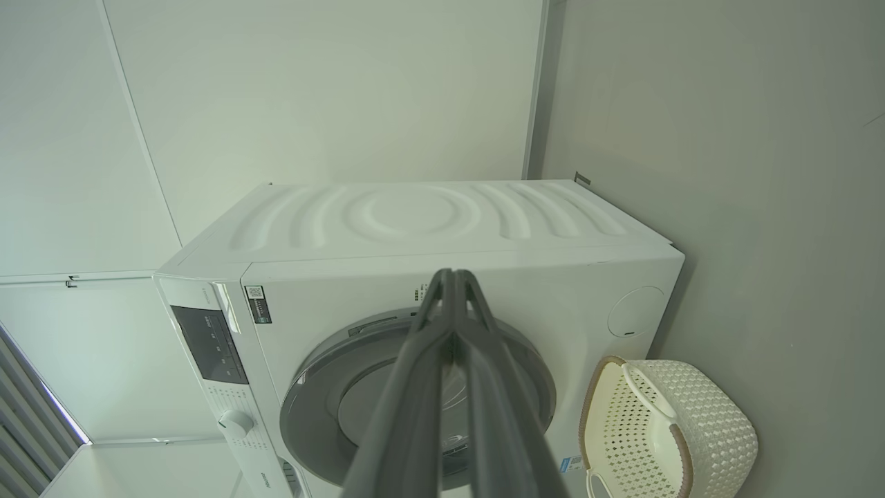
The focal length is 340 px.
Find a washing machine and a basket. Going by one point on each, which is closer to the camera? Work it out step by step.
Washing machine: at (293, 288), depth ≈ 42.6 cm
Basket: at (653, 443), depth ≈ 61.5 cm
Compare the depths: 42.6 < 61.5
Answer: washing machine
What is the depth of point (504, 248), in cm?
50.8
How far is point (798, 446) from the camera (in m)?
0.383
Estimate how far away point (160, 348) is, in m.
1.090
